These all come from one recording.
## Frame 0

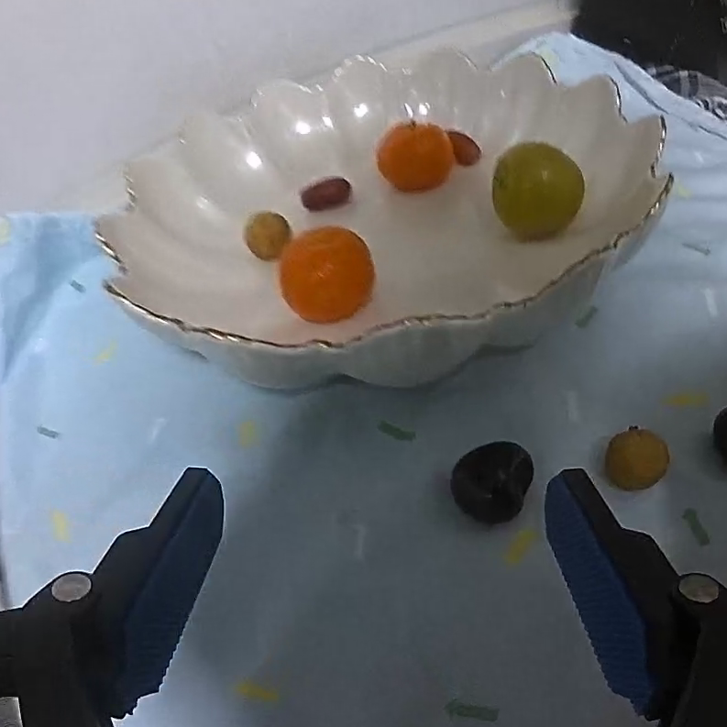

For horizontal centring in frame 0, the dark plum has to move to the left.
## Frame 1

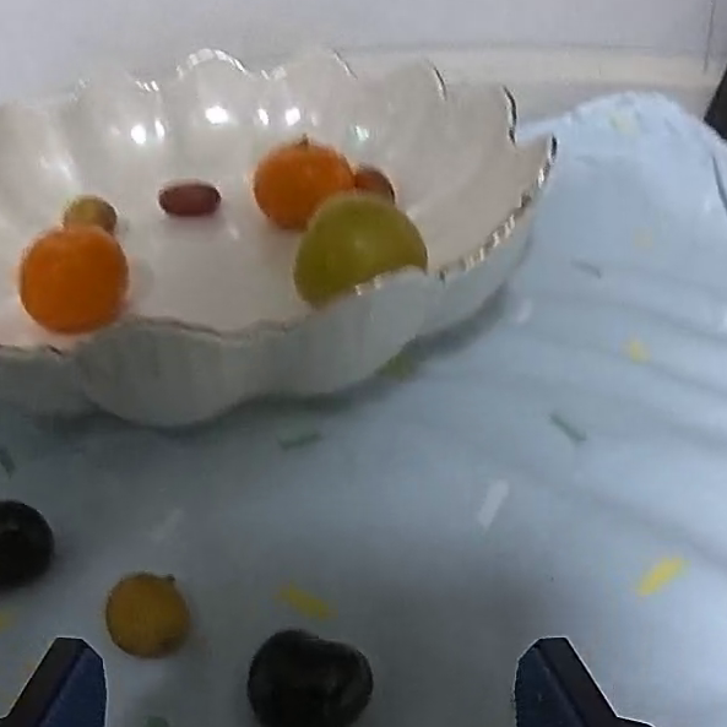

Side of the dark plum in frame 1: left.
